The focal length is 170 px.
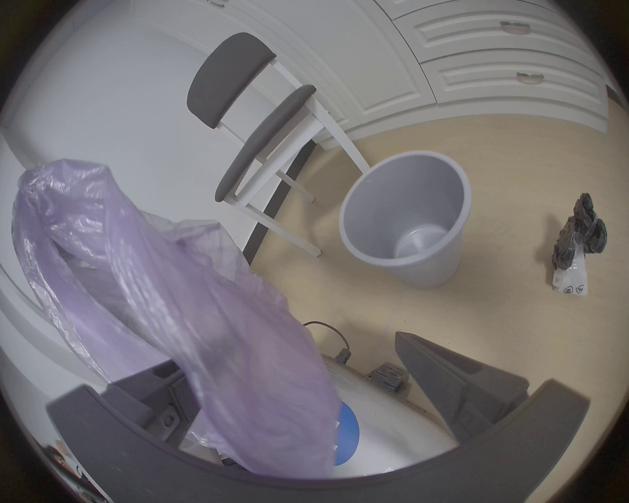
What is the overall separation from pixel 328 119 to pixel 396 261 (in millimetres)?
322

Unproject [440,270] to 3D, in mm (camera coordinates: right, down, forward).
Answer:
(231, 35, 269)

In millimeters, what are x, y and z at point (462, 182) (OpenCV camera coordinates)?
(204, -96, 180)

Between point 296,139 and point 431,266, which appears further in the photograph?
point 296,139

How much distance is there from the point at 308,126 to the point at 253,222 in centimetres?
91.1

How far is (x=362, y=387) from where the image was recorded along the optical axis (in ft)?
0.597

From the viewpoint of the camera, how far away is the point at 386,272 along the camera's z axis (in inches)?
18.27

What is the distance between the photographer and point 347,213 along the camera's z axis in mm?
337

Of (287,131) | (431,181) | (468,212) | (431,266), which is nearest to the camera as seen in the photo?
(468,212)

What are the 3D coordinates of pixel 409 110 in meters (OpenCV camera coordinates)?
(0.418, -0.627, 0.556)

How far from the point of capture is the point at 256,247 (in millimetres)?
1168

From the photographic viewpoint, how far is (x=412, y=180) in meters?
0.313

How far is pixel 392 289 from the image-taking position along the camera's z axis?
0.429 metres

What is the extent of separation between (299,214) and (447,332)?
2.824 feet

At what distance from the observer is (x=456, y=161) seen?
0.415m

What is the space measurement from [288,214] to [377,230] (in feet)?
2.507

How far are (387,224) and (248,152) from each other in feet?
1.243

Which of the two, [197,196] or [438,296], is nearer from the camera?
[438,296]

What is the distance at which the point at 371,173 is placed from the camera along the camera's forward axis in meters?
0.324

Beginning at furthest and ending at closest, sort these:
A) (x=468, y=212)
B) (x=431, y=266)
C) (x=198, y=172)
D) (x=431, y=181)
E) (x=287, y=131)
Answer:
(x=198, y=172) > (x=287, y=131) > (x=431, y=181) > (x=431, y=266) > (x=468, y=212)

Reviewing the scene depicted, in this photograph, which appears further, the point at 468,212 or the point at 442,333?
the point at 442,333

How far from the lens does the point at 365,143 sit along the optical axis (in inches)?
32.01

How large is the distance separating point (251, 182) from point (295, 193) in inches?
29.65
